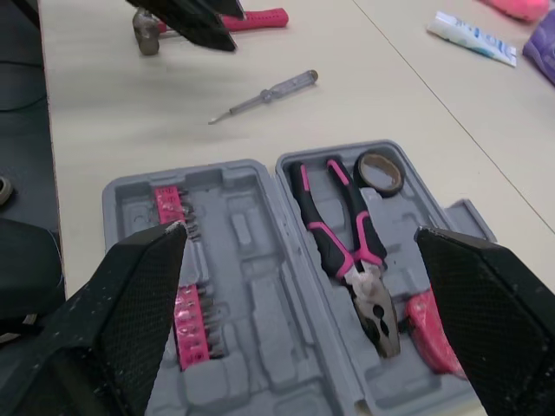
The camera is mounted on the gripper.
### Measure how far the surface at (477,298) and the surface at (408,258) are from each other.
The distance is about 7.5 inches.

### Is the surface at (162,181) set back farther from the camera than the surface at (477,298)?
yes

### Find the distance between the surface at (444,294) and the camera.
The depth is 3.5 inches.

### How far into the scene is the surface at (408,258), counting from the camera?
Depth: 10.0 inches.

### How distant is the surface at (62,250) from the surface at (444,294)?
Roughly 9.6 inches in a straight line.

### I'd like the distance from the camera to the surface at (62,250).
I'd estimate 9.2 inches.

